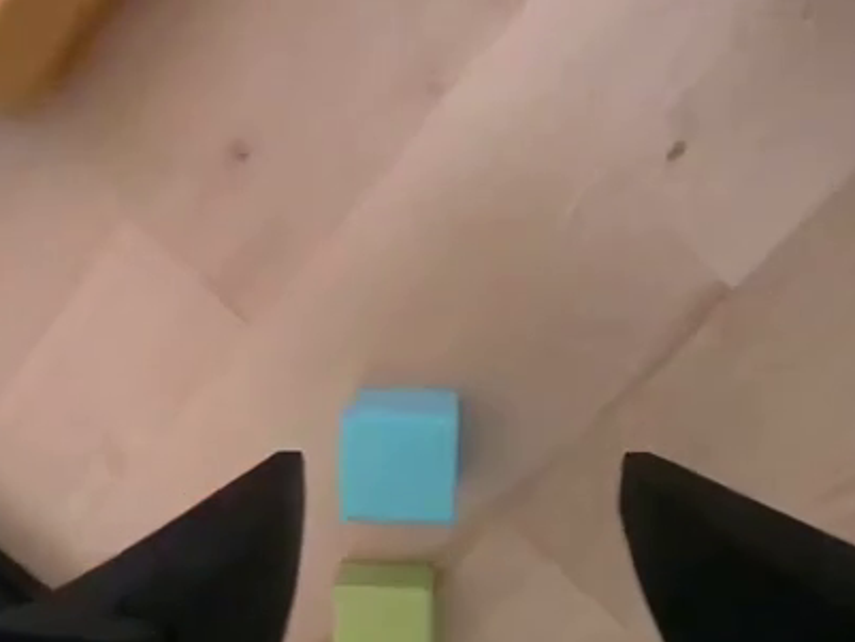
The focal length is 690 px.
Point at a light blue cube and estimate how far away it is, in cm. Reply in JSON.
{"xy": [401, 453], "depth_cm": 17.4}
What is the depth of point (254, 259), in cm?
19.7
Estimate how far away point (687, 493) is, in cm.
8.9
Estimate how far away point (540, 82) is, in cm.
18.1
